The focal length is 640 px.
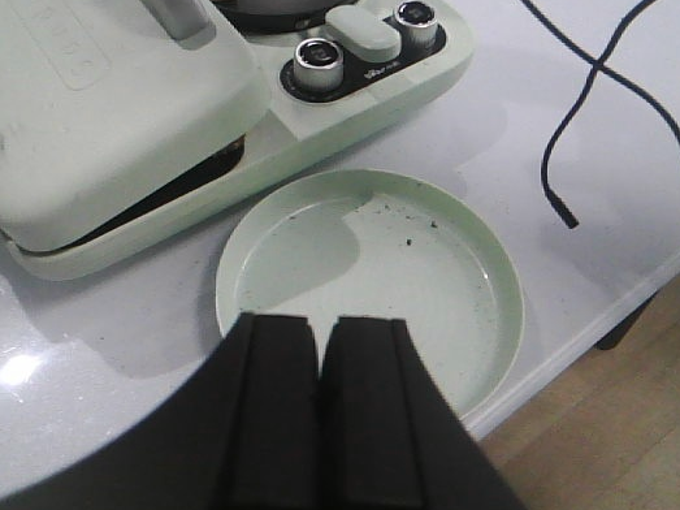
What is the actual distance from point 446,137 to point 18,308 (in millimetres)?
317

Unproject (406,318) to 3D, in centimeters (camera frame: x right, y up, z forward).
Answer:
(4.0, -3.8, 39.3)

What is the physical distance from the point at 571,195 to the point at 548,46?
16.3cm

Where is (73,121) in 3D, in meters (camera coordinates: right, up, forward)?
(-0.138, 0.069, 0.326)

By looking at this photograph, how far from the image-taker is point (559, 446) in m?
1.137

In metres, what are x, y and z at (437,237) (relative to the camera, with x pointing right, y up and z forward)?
(0.065, 0.012, 0.428)

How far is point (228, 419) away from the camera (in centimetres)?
8.2

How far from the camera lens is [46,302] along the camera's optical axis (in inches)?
15.27

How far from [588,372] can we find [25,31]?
112.7cm

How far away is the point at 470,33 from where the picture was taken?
1.528 feet

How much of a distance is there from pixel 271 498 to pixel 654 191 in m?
0.465

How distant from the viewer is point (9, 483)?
1.095 ft

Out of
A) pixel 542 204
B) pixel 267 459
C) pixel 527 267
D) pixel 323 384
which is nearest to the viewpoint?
pixel 267 459

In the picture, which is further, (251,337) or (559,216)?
(559,216)

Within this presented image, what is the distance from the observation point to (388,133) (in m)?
0.483

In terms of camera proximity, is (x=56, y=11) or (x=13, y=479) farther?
(x=56, y=11)

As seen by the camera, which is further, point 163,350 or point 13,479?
point 163,350

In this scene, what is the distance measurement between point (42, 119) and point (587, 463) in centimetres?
106.8

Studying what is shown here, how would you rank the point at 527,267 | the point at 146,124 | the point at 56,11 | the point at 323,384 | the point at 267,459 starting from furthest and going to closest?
the point at 527,267 > the point at 56,11 > the point at 146,124 > the point at 323,384 > the point at 267,459

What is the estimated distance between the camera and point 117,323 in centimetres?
38.4

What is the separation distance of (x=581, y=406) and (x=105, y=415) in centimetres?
101.3

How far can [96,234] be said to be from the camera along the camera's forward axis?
345 millimetres

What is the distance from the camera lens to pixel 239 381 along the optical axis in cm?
9.2
